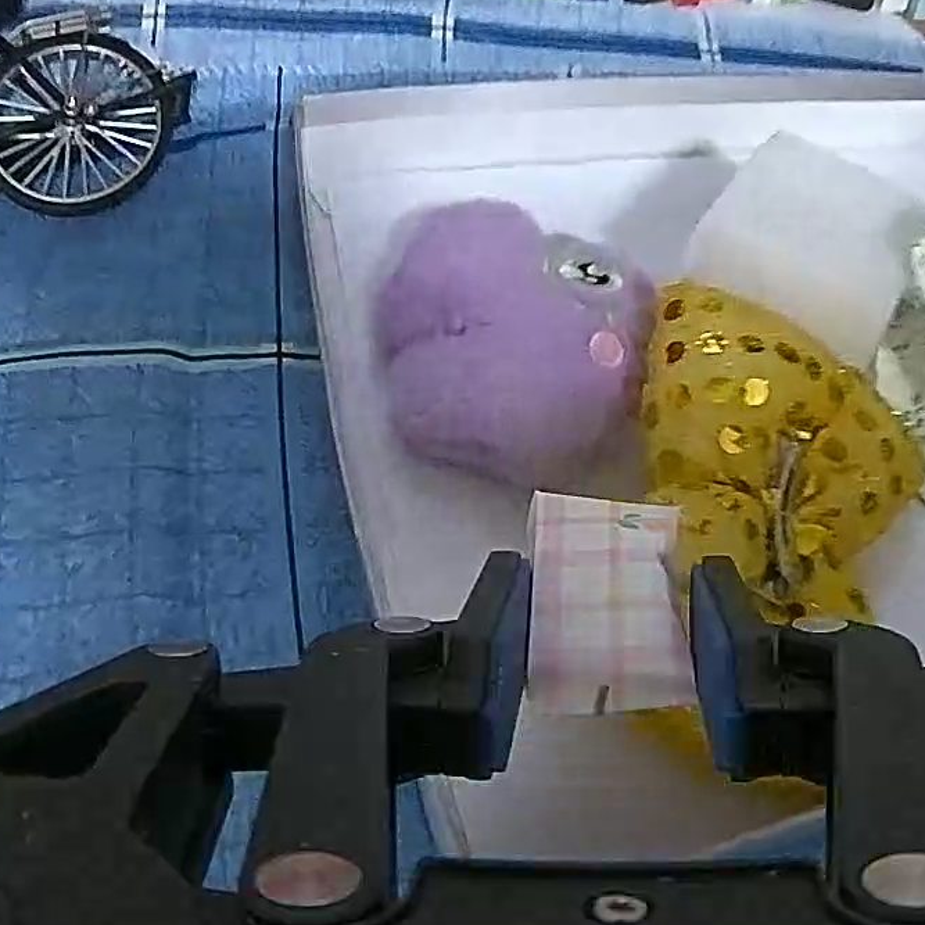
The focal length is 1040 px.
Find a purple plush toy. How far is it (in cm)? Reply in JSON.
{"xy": [512, 334], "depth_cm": 24.1}
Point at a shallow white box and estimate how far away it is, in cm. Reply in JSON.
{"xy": [620, 165], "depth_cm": 32.6}
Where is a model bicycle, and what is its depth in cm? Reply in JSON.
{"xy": [65, 115], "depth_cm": 29.4}
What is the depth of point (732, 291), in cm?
25.9
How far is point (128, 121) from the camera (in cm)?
30.4
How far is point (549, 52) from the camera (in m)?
0.380
